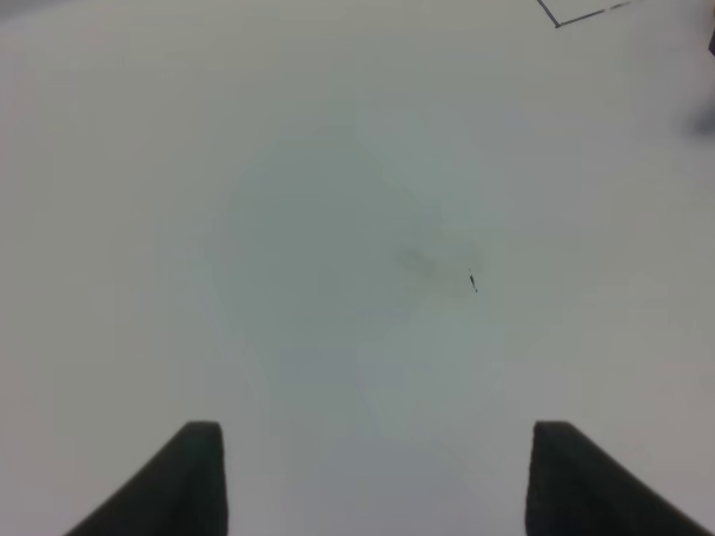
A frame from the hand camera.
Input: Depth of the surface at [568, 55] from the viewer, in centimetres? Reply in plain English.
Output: From the viewpoint of this photo, the surface at [568, 55] is 47.7cm away.
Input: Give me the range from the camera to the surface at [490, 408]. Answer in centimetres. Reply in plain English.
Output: The camera sees the surface at [490, 408] at a depth of 35.7cm.
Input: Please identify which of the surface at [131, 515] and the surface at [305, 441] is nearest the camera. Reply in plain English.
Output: In the depth comparison of the surface at [131, 515] and the surface at [305, 441], the closer one is the surface at [131, 515].
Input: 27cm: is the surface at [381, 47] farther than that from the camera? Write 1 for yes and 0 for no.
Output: 1
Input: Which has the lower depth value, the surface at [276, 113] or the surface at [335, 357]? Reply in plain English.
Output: In the depth comparison of the surface at [276, 113] and the surface at [335, 357], the closer one is the surface at [335, 357].
